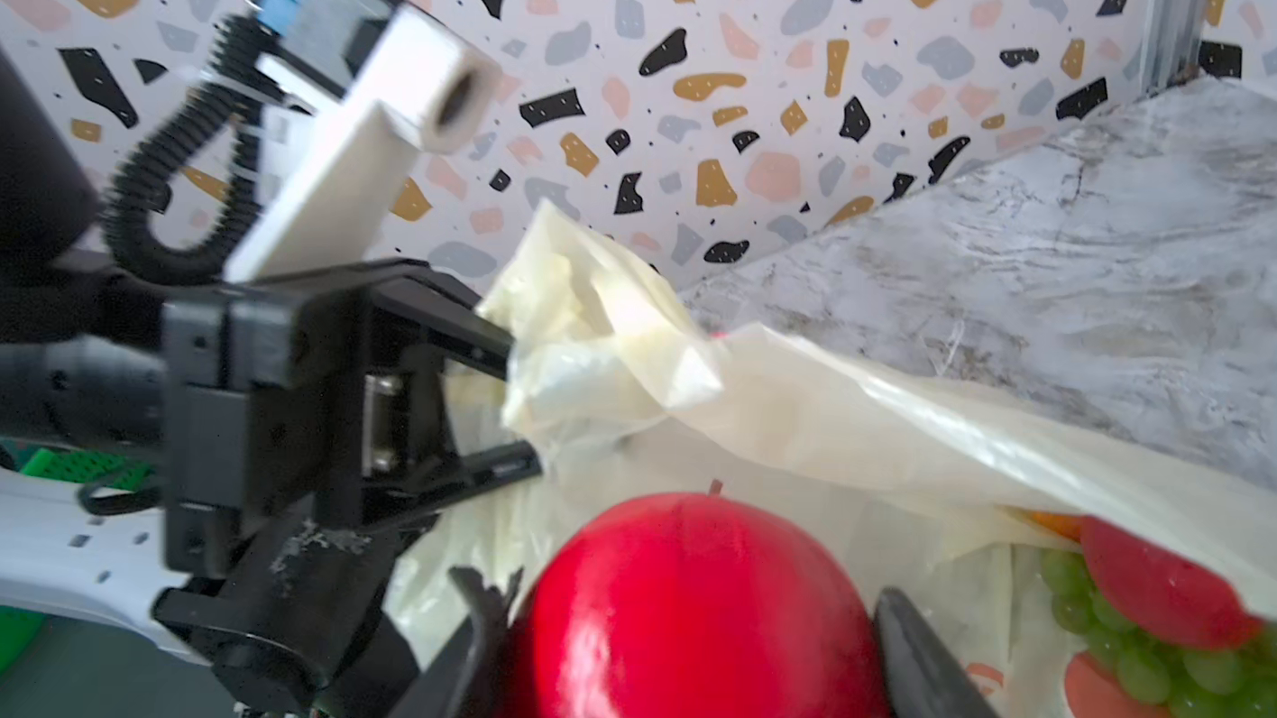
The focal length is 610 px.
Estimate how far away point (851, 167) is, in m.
0.61
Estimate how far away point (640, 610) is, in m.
0.07
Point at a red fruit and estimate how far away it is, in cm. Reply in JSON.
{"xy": [696, 689], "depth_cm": 6.7}
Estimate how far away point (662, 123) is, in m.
0.55
